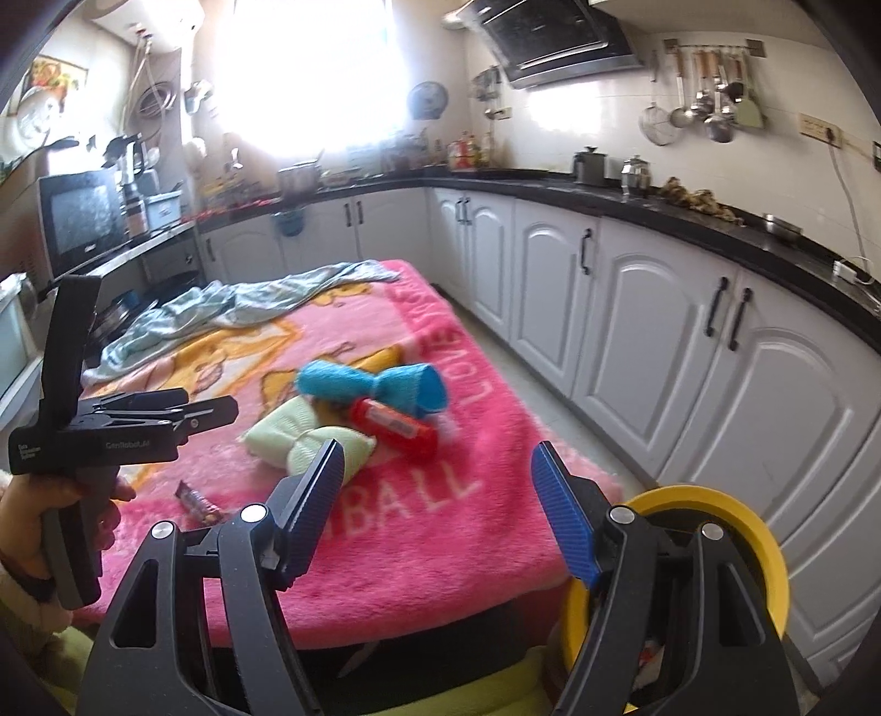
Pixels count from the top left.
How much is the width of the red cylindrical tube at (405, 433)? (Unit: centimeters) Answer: 3.2 cm.
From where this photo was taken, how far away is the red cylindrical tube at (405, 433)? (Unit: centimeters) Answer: 30.1 cm.
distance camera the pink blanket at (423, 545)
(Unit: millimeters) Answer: 231 mm.
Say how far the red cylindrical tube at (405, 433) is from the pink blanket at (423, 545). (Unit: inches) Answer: 4.1 in.
